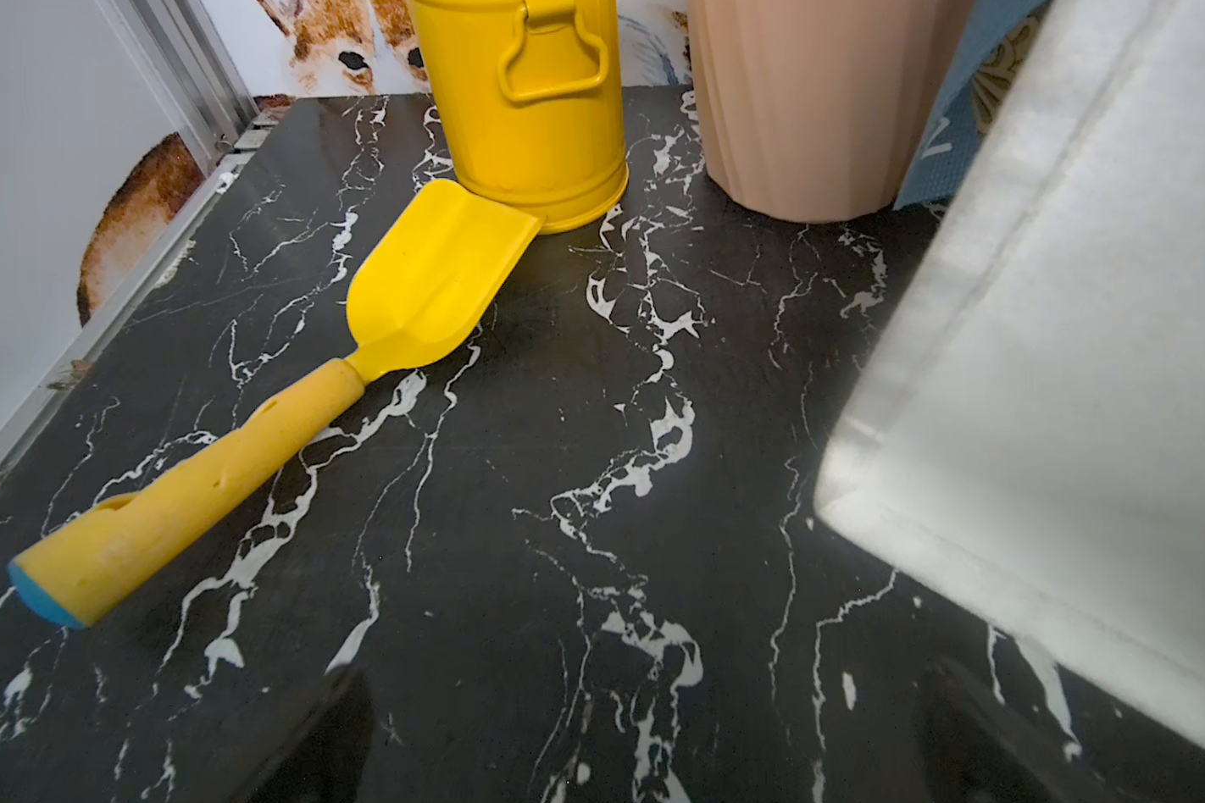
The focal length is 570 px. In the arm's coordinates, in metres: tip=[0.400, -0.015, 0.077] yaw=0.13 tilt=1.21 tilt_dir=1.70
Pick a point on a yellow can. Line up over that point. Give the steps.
Yellow can: pixel (514, 12)
Spot straight below the gripper: (652, 772)
Offset right in the image ≈ -0.047 m
Offset up in the image ≈ 0.205 m
Image right, in the arm's axes = (cos(yaw), sin(yaw)) = (cos(0.13), sin(0.13)) = (0.992, 0.130)
Image up, in the arm's axes = (-sin(yaw), cos(yaw)) = (-0.130, 0.992)
Move = offset right × image right + offset up × image up = -0.047 × (0.992, 0.130) + 0.205 × (-0.130, 0.992) = (-0.073, 0.197) m
New position = tip + move = (0.400, -0.015) + (-0.073, 0.197) = (0.327, 0.182) m
Distance to move = √((-0.073)² + 0.197²) = 0.210 m
Lined up to begin with (within 0.02 m)? 0.210 ≥ 0.02, so no
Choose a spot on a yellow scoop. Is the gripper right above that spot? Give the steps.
Yellow scoop: pixel (435, 269)
Spot straight below the gripper: (652, 772)
Offset right in the image ≈ -0.088 m
Offset up in the image ≈ 0.163 m
Image right, in the arm's axes = (cos(yaw), sin(yaw)) = (cos(0.13), sin(0.13)) = (0.992, 0.130)
Image up, in the arm's axes = (-sin(yaw), cos(yaw)) = (-0.130, 0.992)
Move = offset right × image right + offset up × image up = -0.088 × (0.992, 0.130) + 0.163 × (-0.130, 0.992) = (-0.108, 0.150) m
New position = tip + move = (0.400, -0.015) + (-0.108, 0.150) = (0.292, 0.135) m
Distance to move = √((-0.108)² + 0.150²) = 0.185 m
Lined up (within 0.02 m)? 0.185 ≥ 0.02, so no
